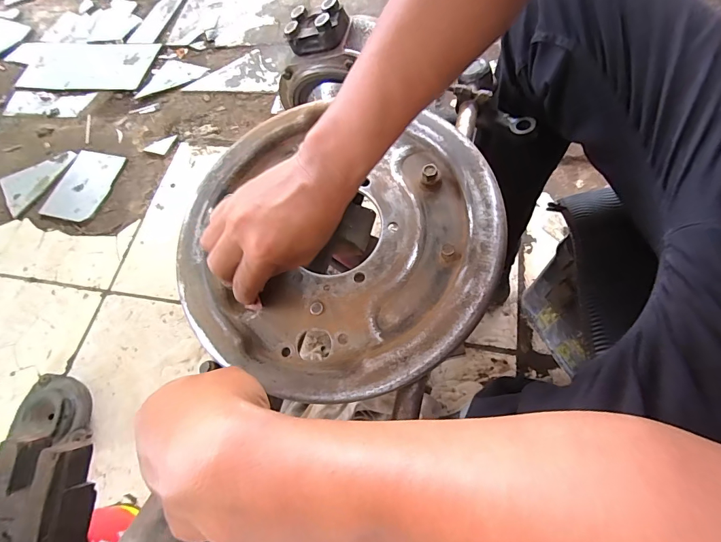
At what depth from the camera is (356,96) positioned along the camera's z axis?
27.1 centimetres

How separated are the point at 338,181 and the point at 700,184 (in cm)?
31.7

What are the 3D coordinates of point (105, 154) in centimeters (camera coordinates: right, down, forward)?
(-60.4, -27.5, 89.9)

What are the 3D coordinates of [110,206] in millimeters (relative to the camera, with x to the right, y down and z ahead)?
(-556, -143, 843)

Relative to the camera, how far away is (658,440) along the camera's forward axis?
14.4cm

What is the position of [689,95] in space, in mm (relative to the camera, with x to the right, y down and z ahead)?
(301, -160, 347)

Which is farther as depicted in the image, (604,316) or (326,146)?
(604,316)

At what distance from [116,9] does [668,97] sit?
146.2 centimetres

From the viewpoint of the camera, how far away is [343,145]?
27.5cm

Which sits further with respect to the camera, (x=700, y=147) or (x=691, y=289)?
(x=700, y=147)

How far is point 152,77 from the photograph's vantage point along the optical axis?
3.367 ft

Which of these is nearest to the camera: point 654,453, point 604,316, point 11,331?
point 654,453

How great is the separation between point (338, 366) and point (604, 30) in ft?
1.340

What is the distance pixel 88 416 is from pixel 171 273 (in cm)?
28.6

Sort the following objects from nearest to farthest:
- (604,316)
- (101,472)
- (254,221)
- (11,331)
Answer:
(254,221) → (604,316) → (101,472) → (11,331)

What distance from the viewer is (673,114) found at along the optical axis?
35.0 centimetres

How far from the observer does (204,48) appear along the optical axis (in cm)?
108.4

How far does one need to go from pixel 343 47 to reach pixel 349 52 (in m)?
0.012

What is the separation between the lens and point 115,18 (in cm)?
114.4

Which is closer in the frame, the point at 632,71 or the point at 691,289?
the point at 691,289

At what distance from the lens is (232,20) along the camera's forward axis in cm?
111.1

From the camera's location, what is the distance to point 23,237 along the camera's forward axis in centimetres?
81.0

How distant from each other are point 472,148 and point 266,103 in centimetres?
76.2
